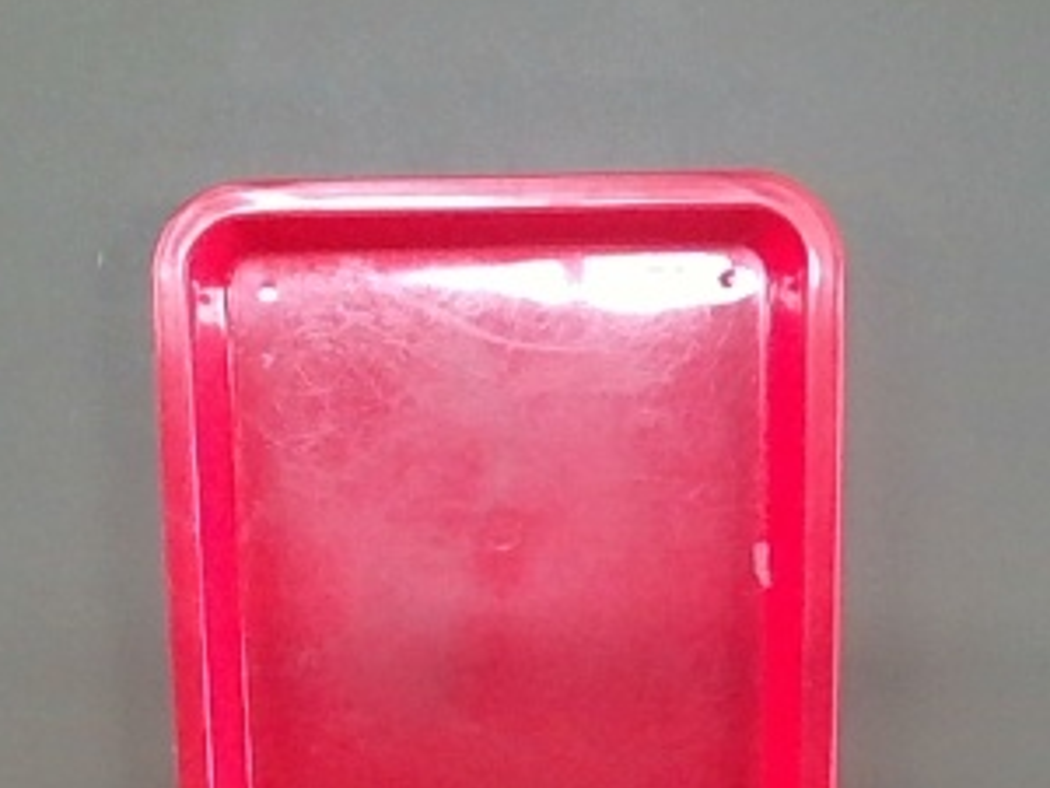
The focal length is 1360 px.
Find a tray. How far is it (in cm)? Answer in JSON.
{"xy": [495, 600], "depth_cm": 56.4}
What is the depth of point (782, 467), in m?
0.552
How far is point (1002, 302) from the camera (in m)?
0.545
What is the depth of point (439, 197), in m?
0.521
